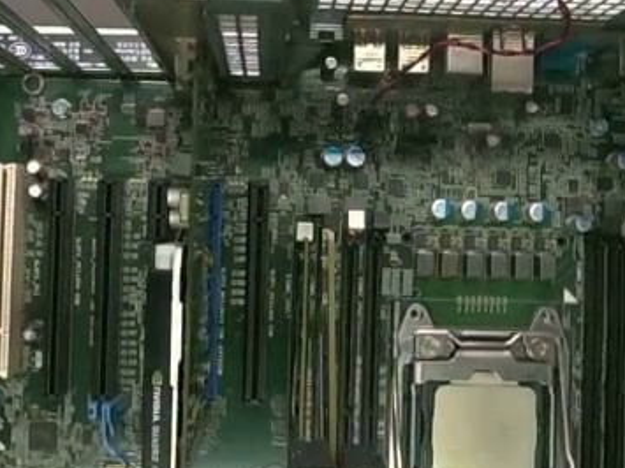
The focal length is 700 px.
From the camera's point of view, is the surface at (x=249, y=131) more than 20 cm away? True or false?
True

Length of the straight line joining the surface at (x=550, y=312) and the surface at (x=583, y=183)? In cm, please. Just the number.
5.7

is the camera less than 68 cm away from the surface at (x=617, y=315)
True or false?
True

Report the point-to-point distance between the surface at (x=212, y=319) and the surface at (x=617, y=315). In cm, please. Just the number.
17.0

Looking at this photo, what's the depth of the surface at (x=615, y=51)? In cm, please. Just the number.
28.0

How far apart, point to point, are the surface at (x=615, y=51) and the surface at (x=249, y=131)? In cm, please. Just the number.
15.2

